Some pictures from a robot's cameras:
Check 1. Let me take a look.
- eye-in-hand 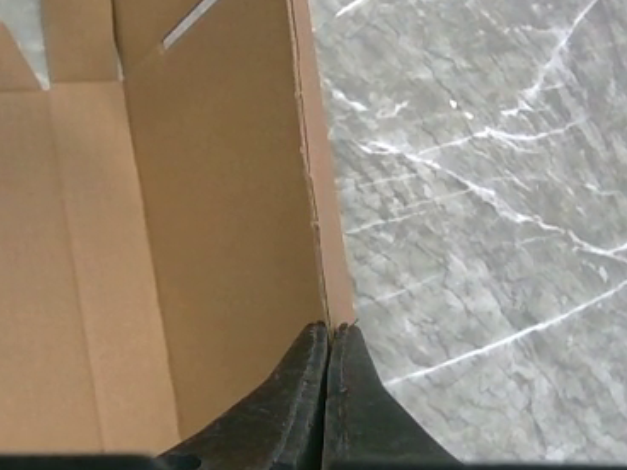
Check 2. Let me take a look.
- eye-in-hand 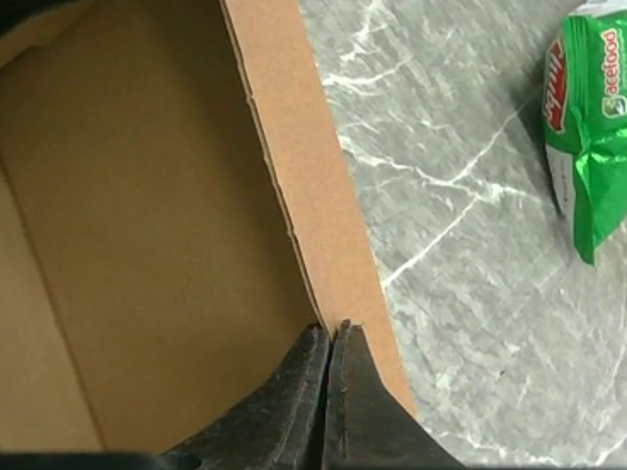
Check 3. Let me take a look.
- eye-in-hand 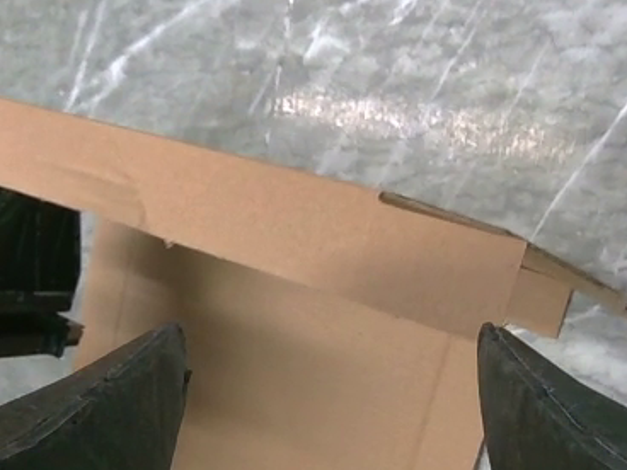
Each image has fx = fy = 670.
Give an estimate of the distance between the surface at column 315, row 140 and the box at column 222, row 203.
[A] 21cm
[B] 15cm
B
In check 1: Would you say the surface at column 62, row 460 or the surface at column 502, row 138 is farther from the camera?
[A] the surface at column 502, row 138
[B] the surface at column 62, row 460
A
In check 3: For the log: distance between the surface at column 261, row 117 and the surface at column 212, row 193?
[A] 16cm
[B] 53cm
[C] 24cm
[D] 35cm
A
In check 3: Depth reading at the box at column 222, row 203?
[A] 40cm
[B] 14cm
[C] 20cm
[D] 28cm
C
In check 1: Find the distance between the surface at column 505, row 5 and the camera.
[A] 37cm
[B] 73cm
A
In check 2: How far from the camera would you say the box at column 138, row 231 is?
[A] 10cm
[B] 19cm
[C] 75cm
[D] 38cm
B
